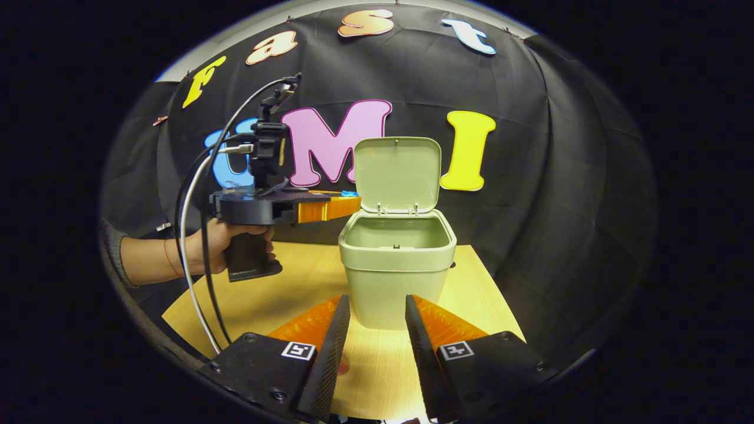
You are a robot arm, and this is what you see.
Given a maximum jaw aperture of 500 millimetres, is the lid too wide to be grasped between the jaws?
nope
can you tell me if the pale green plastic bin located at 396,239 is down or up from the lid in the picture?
down
